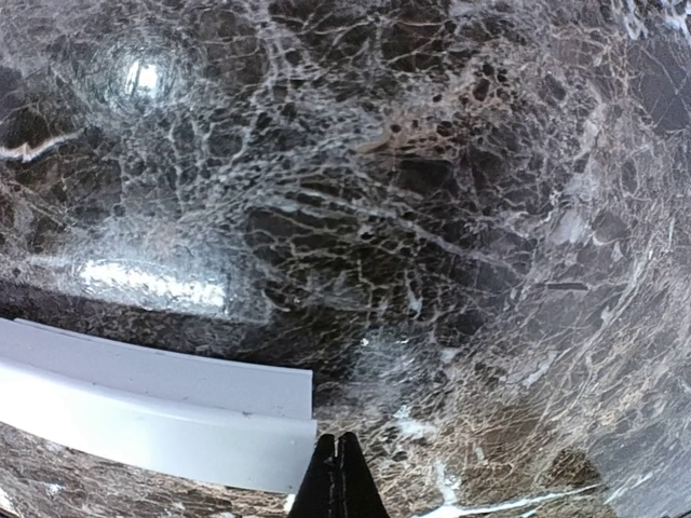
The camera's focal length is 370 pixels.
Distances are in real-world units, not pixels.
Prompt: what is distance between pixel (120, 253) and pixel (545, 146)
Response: 4.6 in

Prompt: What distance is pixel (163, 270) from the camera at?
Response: 3.5 in

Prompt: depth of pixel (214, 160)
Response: 3.2 in

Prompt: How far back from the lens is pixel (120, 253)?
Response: 3.4 in

